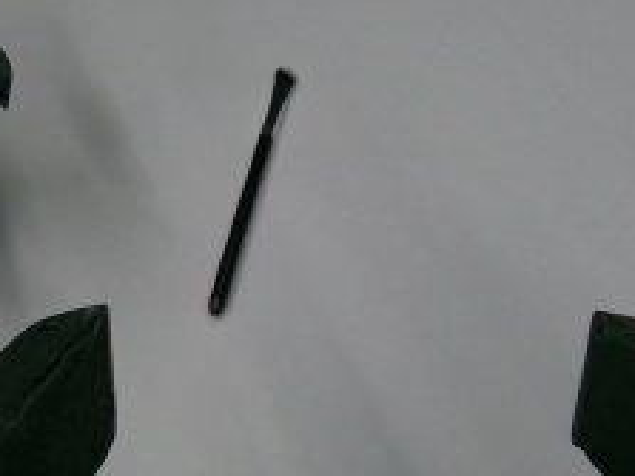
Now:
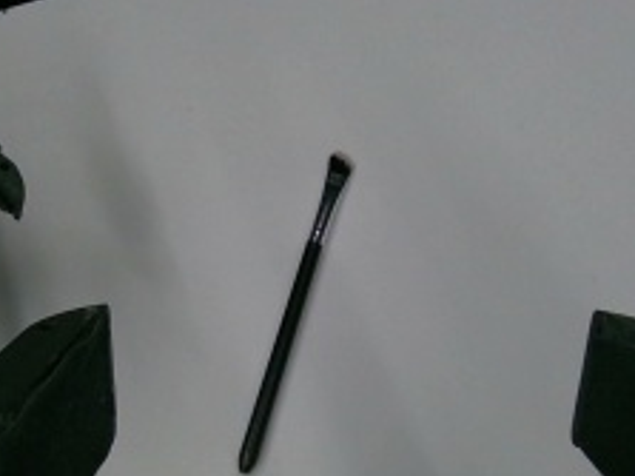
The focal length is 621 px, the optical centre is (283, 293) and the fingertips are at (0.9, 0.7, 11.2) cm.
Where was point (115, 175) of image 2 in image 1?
[85, 105]
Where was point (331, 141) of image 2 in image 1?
[277, 63]
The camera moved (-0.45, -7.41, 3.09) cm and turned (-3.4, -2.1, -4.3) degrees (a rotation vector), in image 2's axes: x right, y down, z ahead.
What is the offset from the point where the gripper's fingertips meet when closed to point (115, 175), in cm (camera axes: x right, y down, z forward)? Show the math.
In image 1: (85, 105)
Lens distortion: small
Without the rotation = (85, 105) rotated by (3.4, 2.1, 4.3) degrees = (122, 53)
Parallax in y = 53 - 175 = -122 px
Pixels from centre = 53 - 293 = -240 px
Depth = (focal length · move down - pixels from centre · move ahead) / parallax = (621 · (-7.41) - (-240) · 3.09) / (-122) = (-4601.61 - (-741.6)) / (-122) = -3860.01 / (-122) = 31.6 cm
Right of the camera = (x - centre x) · depth / focal length = (115 - 283) · 31.6 / 621 = -8.5 cm
Down from the camera = (y - centre y) · depth / focal length = (175 - 293) · 31.6 / 621 = -6.0 cm
Offset = (right, down, depth) - fingertips = (-8.5, -6.0, 31.6) - (0.9, 0.7, 11.2) = (-9.4, -6.7, 20.4) cm
Between the fingers? no
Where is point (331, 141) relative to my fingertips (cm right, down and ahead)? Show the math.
In image 1: (277, 63)
Lens distortion: small
Without the rotation = (277, 63) rotated by (3.4, 2.1, 4.3) degrees = (319, 21)
Parallax in y = 21 - 141 = -120 px
Pixels from centre = 21 - 293 = -272 px
Depth = (focal length · move down - pixels from centre · move ahead) / parallax = (621 · (-7.41) - (-272) · 3.09) / (-120) = (-4601.61 - (-840.48)) / (-120) = -3761.13 / (-120) = 31.3 cm
Right of the camera = (x - centre x) · depth / focal length = (331 - 283) · 31.3 / 621 = 2.4 cm
Down from the camera = (y - centre y) · depth / focal length = (141 - 293) · 31.3 / 621 = -7.7 cm
Offset = (right, down, depth) - fingertips = (2.4, -7.7, 31.3) - (0.9, 0.7, 11.2) = (1.5, -8.4, 20.1) cm
Between the fingers? no
